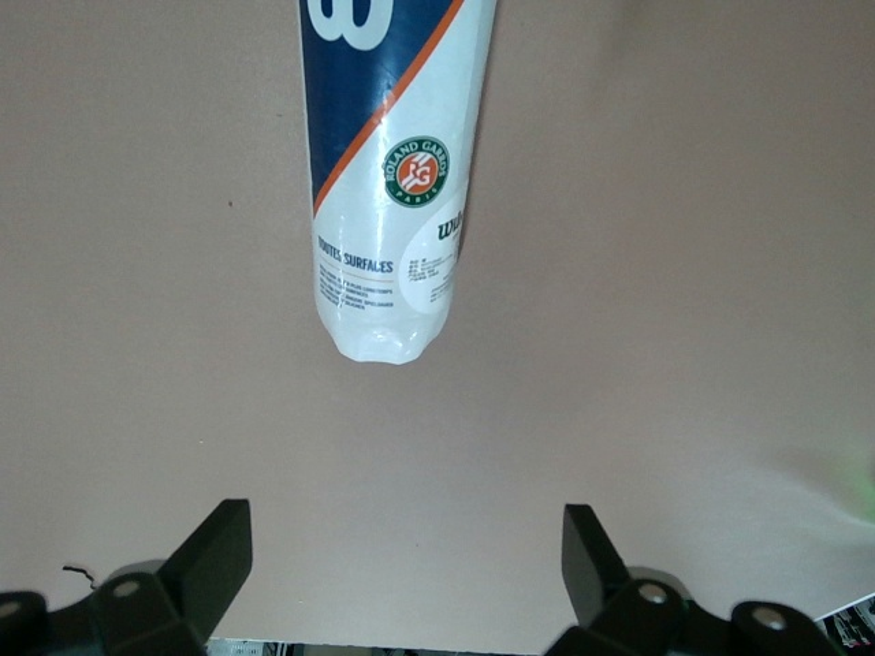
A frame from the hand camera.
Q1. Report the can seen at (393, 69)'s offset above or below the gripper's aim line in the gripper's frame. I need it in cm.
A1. Shift 15.2cm up.

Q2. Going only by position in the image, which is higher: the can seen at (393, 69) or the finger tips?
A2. In the image, the can seen at (393, 69) appears higher than the finger tips.

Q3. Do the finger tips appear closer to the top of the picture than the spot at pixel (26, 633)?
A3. Yes.

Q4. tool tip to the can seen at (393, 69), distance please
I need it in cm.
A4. Distance is 15.5cm.

